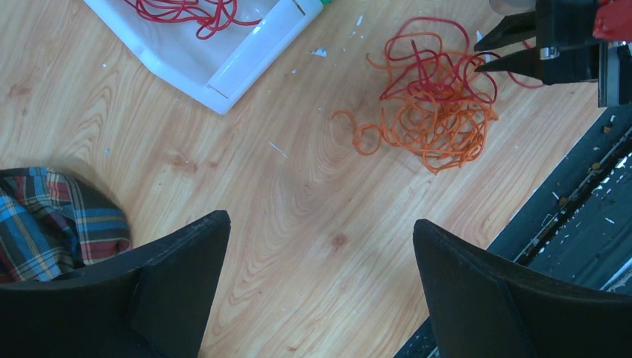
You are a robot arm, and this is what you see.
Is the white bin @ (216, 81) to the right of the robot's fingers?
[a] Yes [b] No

b

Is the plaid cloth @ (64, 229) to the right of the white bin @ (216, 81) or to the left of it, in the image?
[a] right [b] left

b

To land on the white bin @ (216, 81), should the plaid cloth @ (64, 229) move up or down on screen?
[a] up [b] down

a

